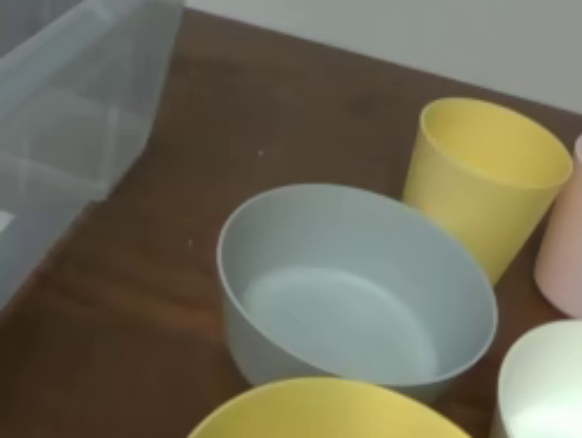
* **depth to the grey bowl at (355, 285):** 0.371 metres
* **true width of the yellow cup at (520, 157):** 0.068 metres
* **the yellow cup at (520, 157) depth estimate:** 0.390 metres
